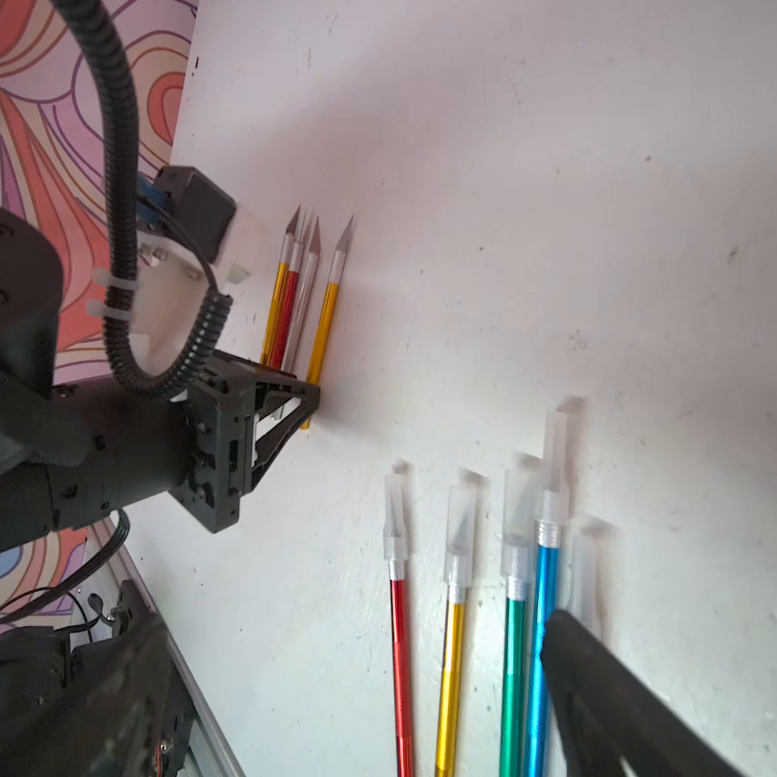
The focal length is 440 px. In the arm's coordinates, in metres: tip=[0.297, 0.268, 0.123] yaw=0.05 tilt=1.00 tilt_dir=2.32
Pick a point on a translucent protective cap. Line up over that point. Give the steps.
Translucent protective cap: pixel (463, 495)
Spot straight below the gripper: (553, 580)
Offset right in the picture ≈ -0.038 m
Offset up in the picture ≈ 0.030 m
Picture right, in the arm's axes = (cos(yaw), sin(yaw)) = (cos(0.05), sin(0.05)) = (0.999, 0.050)
Picture up, in the arm's axes = (-sin(yaw), cos(yaw)) = (-0.050, 0.999)
Move = offset right × picture right + offset up × picture up = -0.038 × (0.999, 0.050) + 0.030 × (-0.050, 0.999) = (-0.039, 0.028) m
Goal = tip + move = (0.297, 0.268) + (-0.039, 0.028) = (0.258, 0.296) m
Distance to move = √((-0.039)² + 0.028²) = 0.048 m
Lined up before the move (within 0.02 m)? 0.048 ≥ 0.02, so no
